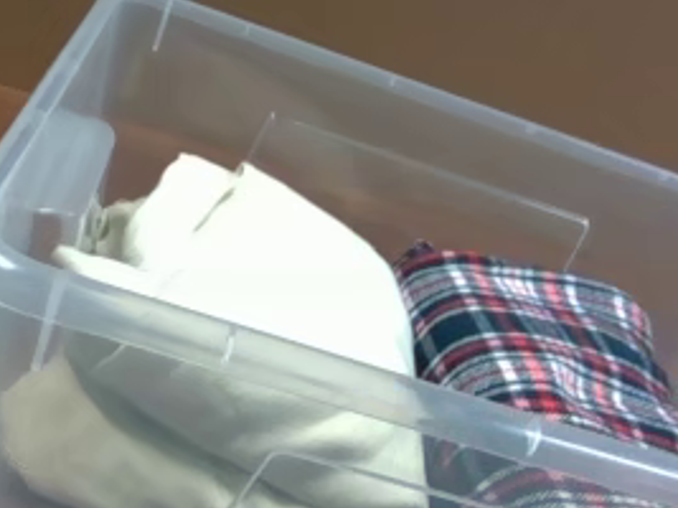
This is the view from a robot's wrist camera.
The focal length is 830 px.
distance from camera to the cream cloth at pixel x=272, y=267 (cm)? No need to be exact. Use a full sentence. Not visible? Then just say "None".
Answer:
The image puts the cream cloth at pixel x=272, y=267 at a depth of 35 centimetres.
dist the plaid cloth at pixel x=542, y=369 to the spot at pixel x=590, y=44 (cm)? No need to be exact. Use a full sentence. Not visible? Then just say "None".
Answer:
The distance separating the plaid cloth at pixel x=542, y=369 and the spot at pixel x=590, y=44 is roughly 32 centimetres.
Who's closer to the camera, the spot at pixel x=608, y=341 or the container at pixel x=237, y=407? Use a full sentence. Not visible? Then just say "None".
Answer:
Of the spot at pixel x=608, y=341 and the container at pixel x=237, y=407, the camera is closer to the container at pixel x=237, y=407.
